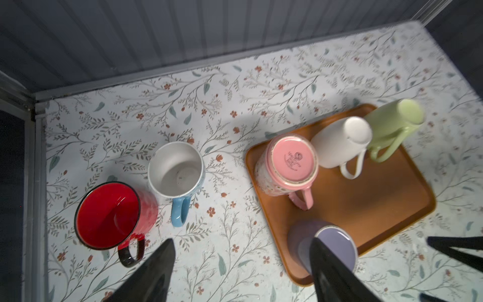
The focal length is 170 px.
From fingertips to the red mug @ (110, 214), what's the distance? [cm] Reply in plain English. Distance from the fingertips to the red mug @ (110, 214): 31.8 centimetres.
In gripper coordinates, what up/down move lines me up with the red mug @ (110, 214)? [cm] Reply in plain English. You'd move 14.4 centimetres down.
